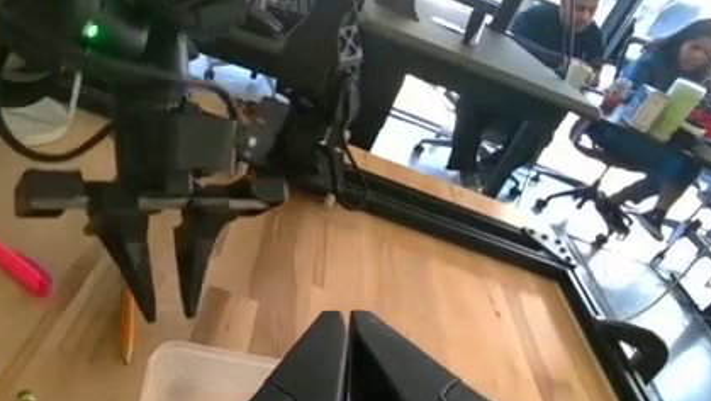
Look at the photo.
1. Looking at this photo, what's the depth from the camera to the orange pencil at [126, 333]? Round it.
about 36 cm
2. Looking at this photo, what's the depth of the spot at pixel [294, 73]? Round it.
about 58 cm
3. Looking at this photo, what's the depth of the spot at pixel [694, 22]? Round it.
about 295 cm
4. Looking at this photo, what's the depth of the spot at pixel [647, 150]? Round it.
about 258 cm
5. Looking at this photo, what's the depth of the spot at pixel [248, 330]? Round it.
about 42 cm
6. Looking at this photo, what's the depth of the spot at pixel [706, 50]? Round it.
about 289 cm
